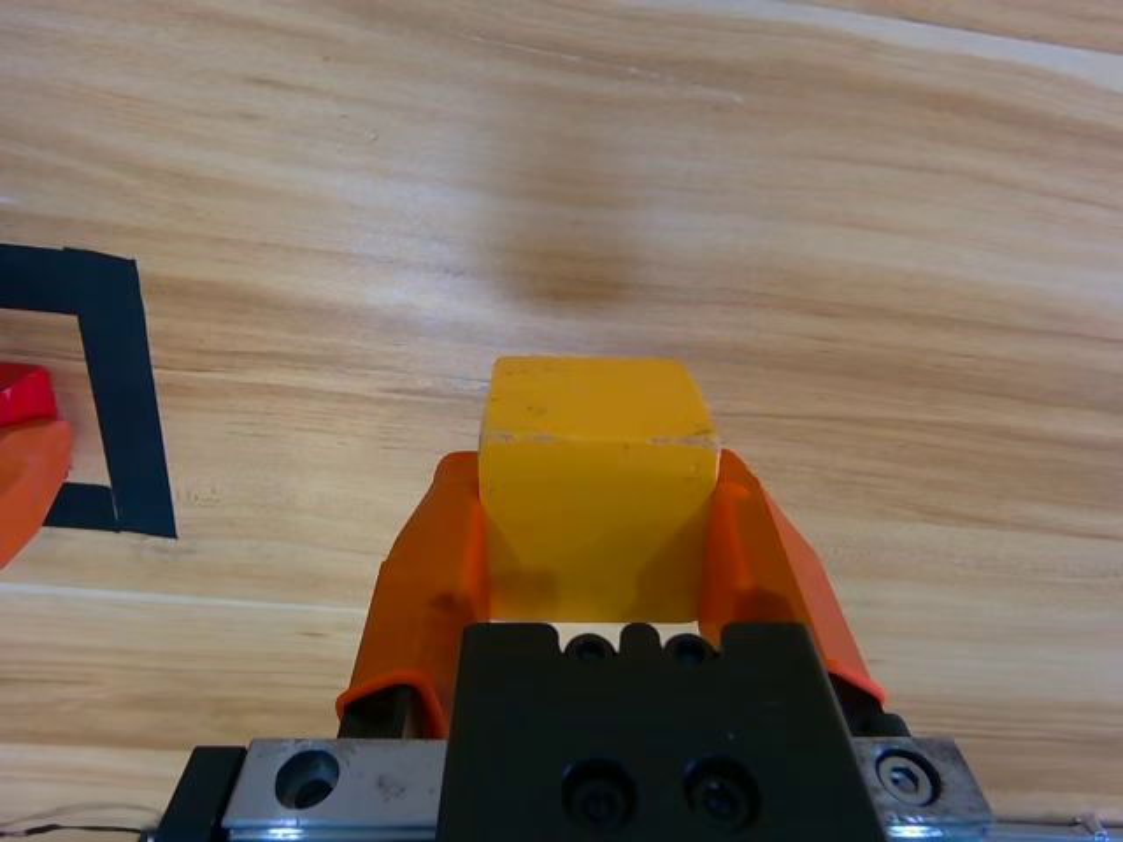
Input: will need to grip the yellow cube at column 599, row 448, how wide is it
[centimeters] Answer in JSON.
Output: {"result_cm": 4.2}
